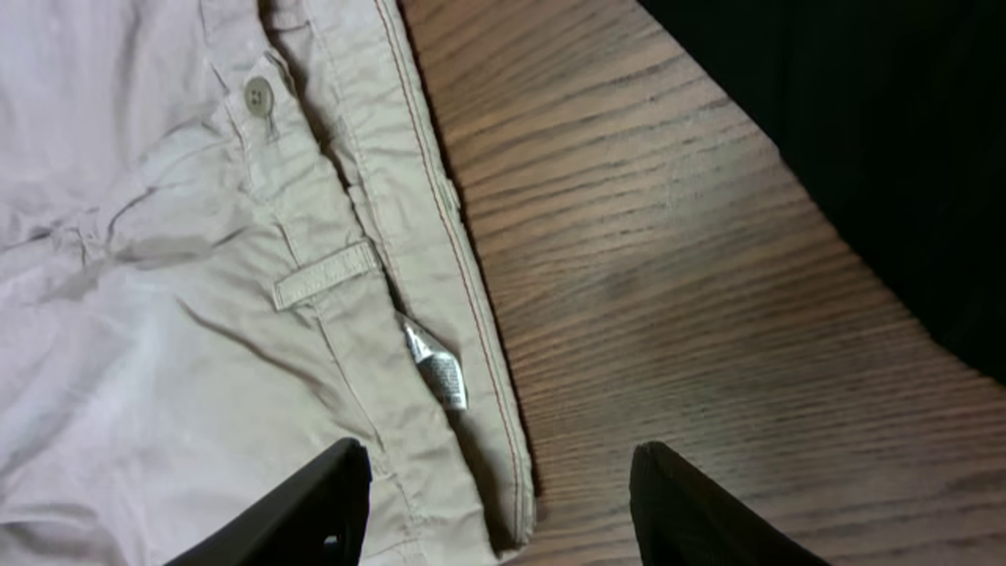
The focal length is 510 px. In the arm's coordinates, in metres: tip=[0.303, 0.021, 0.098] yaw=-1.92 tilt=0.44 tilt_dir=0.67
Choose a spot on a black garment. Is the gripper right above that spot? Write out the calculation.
Black garment: at (865, 77)
Where the gripper would land: (607, 320)
Gap right in the image ≈ 0.071 m
Gap up in the image ≈ 0.081 m
Image right, in the arm's axes = (cos(yaw), sin(yaw)) = (cos(-1.92), sin(-1.92)) = (-0.342, -0.940)
Image up, in the arm's axes = (-sin(yaw), cos(yaw)) = (0.940, -0.342)
Move = gap right · image right + gap up · image up = 0.071 · (-0.342, -0.940) + 0.081 · (0.940, -0.342) = (0.052, -0.094) m
Goal = tip + move = (0.303, 0.021) + (0.052, -0.094) = (0.355, -0.073) m
Length of the move = √(0.052² + (-0.094)²) = 0.107 m
Lined up (within 0.02 m)? 0.107 ≥ 0.02, so no
